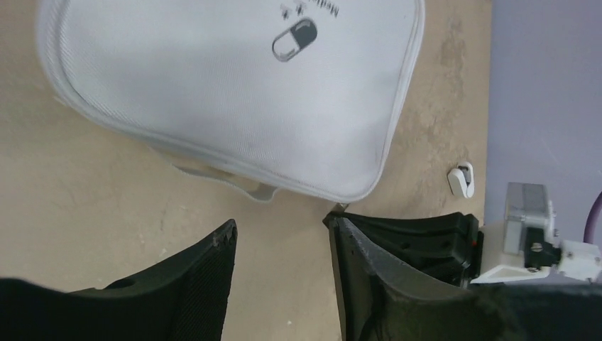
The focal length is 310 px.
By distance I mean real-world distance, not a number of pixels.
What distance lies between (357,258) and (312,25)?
7.11 inches

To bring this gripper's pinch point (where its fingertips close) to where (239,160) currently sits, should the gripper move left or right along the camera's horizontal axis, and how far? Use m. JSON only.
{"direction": "left", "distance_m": 0.036}

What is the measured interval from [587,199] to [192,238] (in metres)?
0.70

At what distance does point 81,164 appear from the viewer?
222 mm

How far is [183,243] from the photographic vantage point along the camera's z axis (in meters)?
0.28

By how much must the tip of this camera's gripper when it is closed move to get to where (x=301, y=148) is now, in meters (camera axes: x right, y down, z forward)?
(0.004, -0.044, 0.084)

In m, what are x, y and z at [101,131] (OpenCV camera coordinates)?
(-0.154, -0.031, 0.227)

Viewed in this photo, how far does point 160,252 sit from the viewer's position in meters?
0.27

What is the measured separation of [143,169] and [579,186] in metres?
0.73

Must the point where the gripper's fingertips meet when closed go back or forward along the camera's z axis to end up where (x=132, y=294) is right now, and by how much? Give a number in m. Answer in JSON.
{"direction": "back", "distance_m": 0.086}

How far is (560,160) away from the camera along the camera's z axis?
1.915 ft

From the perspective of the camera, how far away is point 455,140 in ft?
1.81

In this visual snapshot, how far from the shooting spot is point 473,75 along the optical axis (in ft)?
1.84

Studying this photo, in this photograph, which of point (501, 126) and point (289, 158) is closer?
point (289, 158)

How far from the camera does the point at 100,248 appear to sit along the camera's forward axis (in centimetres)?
23.7

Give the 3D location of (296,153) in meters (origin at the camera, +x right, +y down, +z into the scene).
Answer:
(-0.007, -0.015, 0.229)

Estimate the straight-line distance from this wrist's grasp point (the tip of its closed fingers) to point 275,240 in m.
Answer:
0.20

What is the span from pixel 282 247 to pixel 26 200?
22.7 cm

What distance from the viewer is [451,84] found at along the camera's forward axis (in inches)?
20.46

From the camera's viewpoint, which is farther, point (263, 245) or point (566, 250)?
point (263, 245)

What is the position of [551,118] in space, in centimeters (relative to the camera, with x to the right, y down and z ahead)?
(47.2, -10.6, 57.9)

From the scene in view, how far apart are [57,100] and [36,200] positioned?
7.1cm

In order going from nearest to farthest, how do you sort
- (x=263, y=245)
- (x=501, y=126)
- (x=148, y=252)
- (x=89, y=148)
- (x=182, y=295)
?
(x=182, y=295) < (x=89, y=148) < (x=148, y=252) < (x=263, y=245) < (x=501, y=126)

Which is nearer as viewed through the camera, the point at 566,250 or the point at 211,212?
the point at 566,250

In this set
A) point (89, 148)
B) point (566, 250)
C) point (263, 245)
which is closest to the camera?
point (566, 250)

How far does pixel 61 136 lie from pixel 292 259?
0.818 ft

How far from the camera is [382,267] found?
0.09 m
